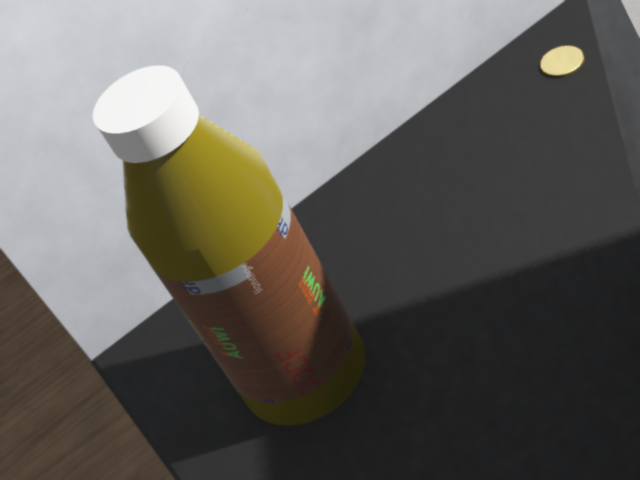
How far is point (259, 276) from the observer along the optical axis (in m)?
0.404

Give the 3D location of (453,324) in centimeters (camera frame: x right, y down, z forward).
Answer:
(5.1, 3.2, 46.2)

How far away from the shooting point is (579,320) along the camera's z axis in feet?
1.451

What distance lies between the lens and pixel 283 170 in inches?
37.14

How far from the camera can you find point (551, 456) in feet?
1.341

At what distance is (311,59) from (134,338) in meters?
0.432

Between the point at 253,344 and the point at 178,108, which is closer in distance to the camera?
the point at 178,108

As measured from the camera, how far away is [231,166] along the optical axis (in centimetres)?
38.9

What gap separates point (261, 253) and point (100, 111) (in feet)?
0.228

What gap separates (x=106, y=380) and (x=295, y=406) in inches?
3.99

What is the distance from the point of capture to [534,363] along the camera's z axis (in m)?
0.437

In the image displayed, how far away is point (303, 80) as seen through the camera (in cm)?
91.3

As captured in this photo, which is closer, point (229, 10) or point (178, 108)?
point (178, 108)

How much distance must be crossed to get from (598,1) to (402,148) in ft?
0.681

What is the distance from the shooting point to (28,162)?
822mm

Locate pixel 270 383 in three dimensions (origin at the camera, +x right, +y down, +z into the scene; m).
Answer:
(-0.018, 0.052, 0.438)

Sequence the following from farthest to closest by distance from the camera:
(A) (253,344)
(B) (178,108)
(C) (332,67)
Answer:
(C) (332,67) → (A) (253,344) → (B) (178,108)
